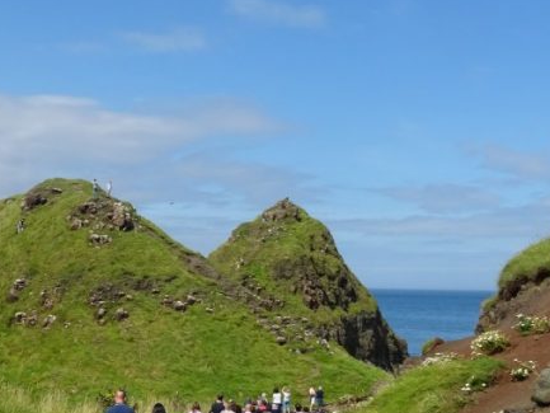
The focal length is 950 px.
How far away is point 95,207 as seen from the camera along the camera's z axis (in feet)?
228

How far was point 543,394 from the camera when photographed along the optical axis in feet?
48.1

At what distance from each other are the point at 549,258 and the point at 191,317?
36.8m

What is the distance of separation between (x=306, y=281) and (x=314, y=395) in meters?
30.3

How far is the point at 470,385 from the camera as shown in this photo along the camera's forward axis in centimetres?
1777

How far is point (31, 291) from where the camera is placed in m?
60.2

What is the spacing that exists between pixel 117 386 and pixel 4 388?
61.4ft

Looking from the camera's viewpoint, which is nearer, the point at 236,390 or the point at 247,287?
the point at 236,390

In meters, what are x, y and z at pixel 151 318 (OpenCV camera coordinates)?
(-7.64, 6.95, 58.40)

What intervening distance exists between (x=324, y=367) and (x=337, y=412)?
36.5 meters

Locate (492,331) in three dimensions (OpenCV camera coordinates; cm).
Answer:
(468, 276, 2155)

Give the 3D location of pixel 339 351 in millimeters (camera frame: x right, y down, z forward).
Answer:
(4144, 9487, 62736)

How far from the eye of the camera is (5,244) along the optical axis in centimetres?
6637

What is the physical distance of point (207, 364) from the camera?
5409 centimetres

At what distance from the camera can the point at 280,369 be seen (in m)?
55.2

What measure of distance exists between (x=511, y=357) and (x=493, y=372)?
1.03m

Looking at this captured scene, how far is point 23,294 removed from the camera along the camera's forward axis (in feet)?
197

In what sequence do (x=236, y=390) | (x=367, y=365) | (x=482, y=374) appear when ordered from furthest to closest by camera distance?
(x=367, y=365) > (x=236, y=390) > (x=482, y=374)

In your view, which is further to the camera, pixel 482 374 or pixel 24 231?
pixel 24 231

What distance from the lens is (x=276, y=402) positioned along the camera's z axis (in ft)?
126

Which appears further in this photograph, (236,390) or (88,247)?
(88,247)

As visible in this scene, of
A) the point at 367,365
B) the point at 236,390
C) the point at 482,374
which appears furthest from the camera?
the point at 367,365

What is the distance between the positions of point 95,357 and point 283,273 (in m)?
22.6
